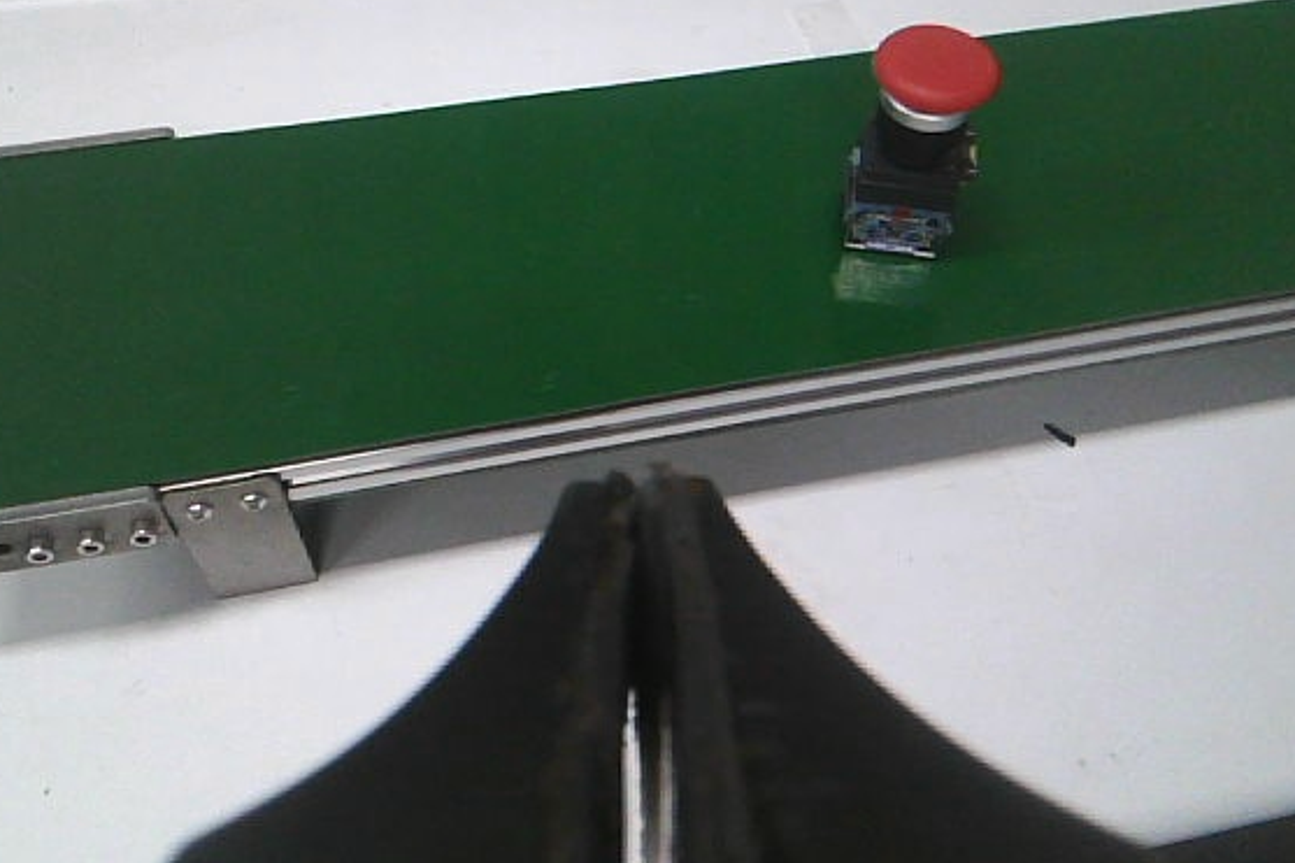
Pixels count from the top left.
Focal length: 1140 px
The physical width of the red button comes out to thirty-seven millimetres.
